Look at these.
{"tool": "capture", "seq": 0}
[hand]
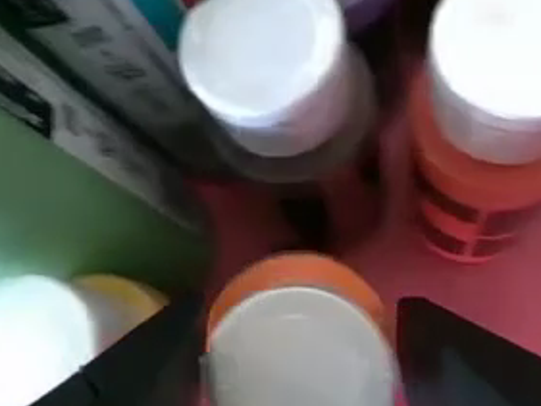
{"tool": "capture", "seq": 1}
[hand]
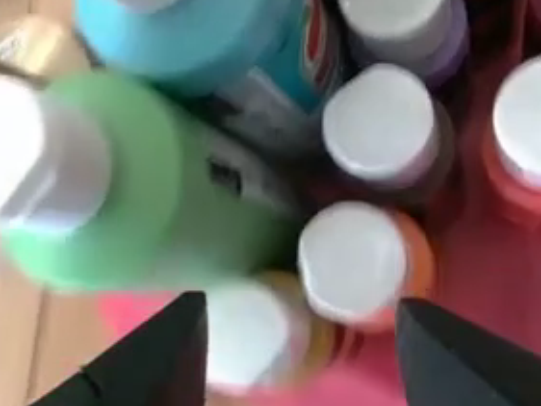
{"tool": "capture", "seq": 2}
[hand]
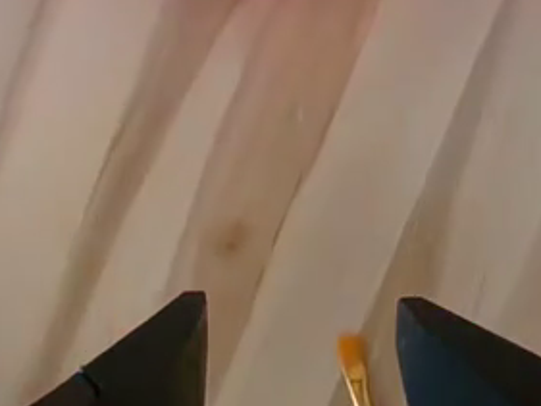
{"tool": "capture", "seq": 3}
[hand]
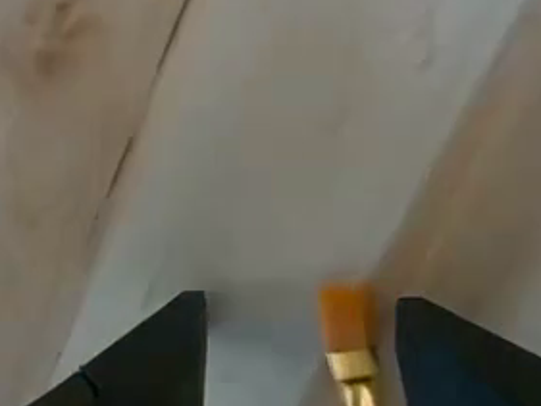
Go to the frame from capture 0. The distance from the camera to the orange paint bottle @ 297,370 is 9.2 centimeters.
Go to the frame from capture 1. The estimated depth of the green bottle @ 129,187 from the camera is 12.7 centimeters.
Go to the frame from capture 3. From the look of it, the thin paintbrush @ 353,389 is 11.2 centimeters from the camera.
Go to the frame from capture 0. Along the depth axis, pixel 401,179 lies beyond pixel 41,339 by 9.6 centimeters.
